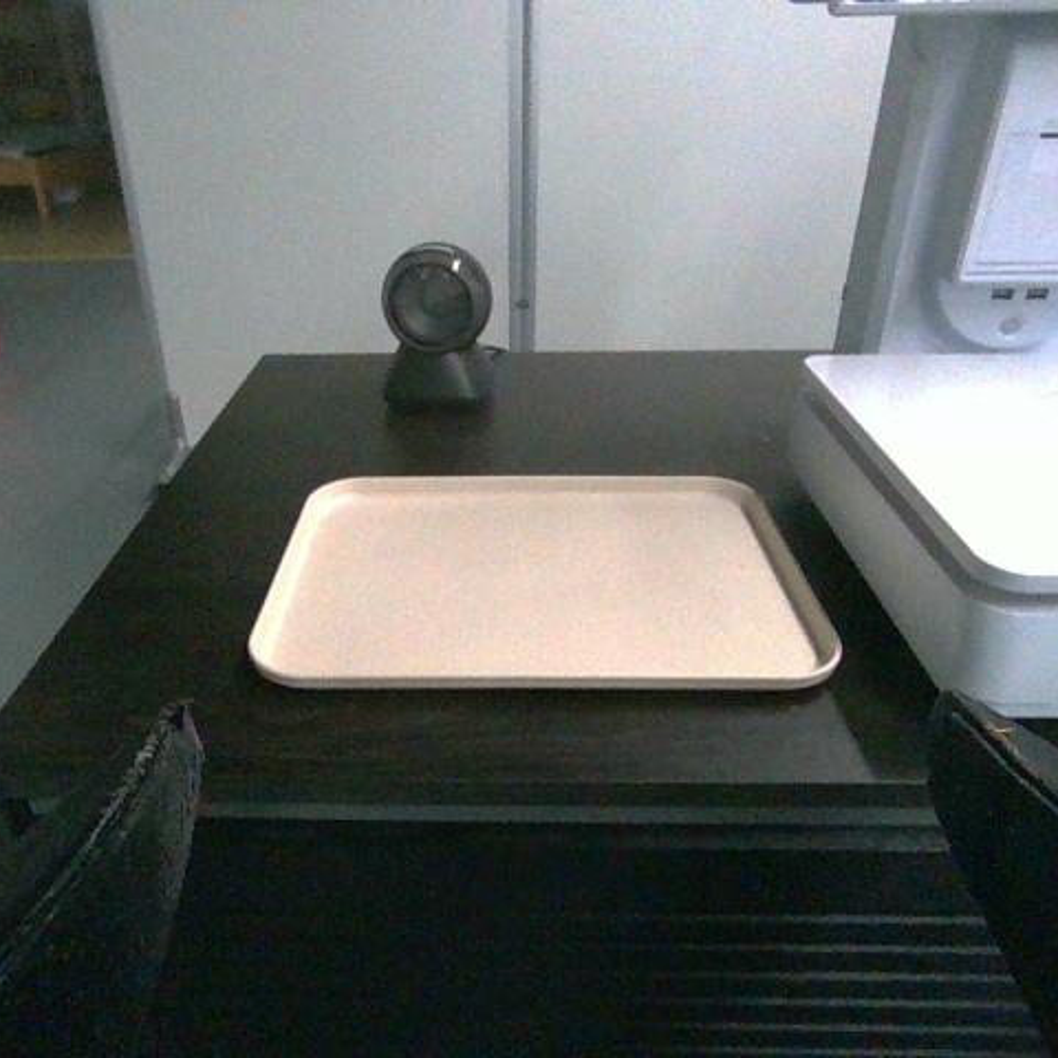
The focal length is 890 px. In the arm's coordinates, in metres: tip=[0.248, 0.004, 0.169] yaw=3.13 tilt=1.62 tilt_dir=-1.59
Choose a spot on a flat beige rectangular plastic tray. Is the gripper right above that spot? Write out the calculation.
Flat beige rectangular plastic tray: pixel (545, 583)
Where the gripper would land: below the picture
Offset right in the picture: about 0.033 m
Offset up in the picture: about 0.375 m
Picture right, in the arm's axes = (cos(yaw), sin(yaw)) = (cos(3.13), sin(3.13)) = (-1.000, 0.012)
Picture up, in the arm's axes = (-sin(yaw), cos(yaw)) = (-0.012, -1.000)
Move = offset right * picture right + offset up * picture up = 0.033 * (-1.000, 0.012) + 0.375 * (-0.012, -1.000) = (-0.038, -0.375) m
New position = tip + move = (0.248, 0.004) + (-0.038, -0.375) = (0.210, -0.371) m
Length of the move = sqrt((-0.038)^2 + (-0.375)^2) = 0.377 m
Lined up (within 0.02 m)? 0.377 >= 0.02, so no
